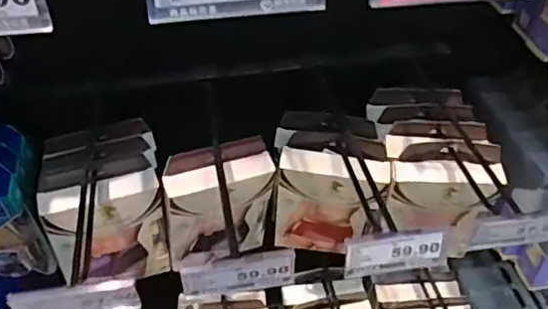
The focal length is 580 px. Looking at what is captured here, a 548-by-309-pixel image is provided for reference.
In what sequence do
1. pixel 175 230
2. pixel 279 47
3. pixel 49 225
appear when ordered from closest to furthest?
pixel 49 225
pixel 175 230
pixel 279 47

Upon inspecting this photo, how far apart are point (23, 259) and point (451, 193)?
526mm

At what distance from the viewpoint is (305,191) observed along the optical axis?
697 mm

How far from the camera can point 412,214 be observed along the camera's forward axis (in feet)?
2.31

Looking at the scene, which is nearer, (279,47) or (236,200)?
(236,200)

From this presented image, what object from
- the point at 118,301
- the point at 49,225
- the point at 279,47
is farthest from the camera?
the point at 279,47

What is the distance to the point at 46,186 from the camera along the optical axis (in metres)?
0.64

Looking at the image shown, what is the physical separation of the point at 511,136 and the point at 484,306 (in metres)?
0.31

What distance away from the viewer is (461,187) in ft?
2.20

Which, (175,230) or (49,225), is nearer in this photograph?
(49,225)

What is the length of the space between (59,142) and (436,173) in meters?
0.45

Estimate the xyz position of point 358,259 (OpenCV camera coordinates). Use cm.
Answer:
(7.7, 9.6, 52.6)

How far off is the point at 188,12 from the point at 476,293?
28.98 inches

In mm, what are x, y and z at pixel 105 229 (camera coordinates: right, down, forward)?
(-192, 85, 662)

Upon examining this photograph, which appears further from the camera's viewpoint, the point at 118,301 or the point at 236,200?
the point at 236,200

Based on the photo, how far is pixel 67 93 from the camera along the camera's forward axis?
2.352 ft

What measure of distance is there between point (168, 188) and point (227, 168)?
7.0 centimetres

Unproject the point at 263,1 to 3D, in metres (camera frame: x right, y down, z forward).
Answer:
(-0.006, -0.088, 0.329)

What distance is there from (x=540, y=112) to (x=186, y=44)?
0.46m

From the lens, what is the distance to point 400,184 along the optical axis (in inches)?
26.62

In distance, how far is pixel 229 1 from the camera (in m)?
0.33

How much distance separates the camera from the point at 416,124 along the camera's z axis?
0.71 meters

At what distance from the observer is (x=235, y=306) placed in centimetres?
84.0
